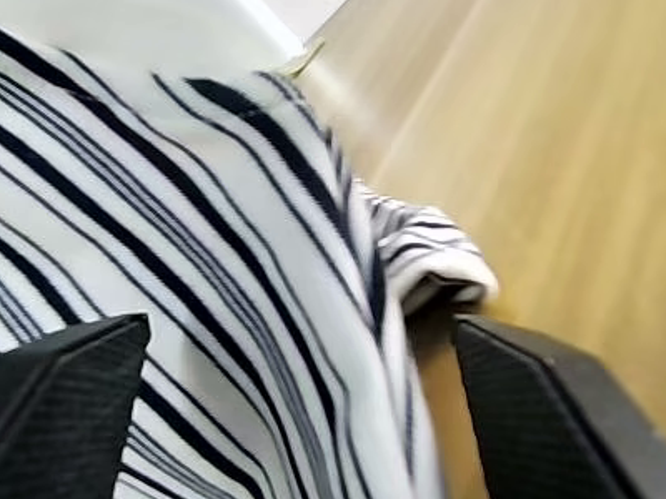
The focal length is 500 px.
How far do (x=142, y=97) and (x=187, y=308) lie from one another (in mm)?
58

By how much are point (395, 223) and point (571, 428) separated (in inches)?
3.46

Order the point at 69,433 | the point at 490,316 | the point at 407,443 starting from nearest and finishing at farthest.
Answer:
the point at 69,433 → the point at 407,443 → the point at 490,316

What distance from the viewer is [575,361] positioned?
7.3 cm

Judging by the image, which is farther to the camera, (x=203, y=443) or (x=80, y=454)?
(x=203, y=443)

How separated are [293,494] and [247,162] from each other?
8.4cm

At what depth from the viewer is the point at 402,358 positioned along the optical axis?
0.348 feet

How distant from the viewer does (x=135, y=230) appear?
138mm

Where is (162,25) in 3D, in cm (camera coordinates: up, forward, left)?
(6.3, 14.2, 4.8)

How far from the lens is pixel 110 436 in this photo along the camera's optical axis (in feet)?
0.27

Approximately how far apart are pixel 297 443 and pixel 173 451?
0.04 m

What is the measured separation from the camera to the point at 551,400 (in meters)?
0.07

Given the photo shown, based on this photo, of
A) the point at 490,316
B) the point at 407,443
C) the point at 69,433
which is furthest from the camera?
the point at 490,316

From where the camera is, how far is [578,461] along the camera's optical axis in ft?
0.20

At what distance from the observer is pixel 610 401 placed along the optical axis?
0.215ft

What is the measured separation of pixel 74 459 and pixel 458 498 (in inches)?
2.90

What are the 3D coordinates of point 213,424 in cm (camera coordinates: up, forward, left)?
(-5.0, 13.8, 3.4)

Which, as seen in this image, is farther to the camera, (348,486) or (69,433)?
(348,486)

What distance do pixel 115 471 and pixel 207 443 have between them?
0.185ft

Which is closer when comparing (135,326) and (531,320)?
(135,326)

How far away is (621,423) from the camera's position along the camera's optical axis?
62 millimetres

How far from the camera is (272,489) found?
0.431 feet

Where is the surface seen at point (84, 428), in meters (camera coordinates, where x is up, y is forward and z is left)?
(-0.027, 0.073, 0.038)
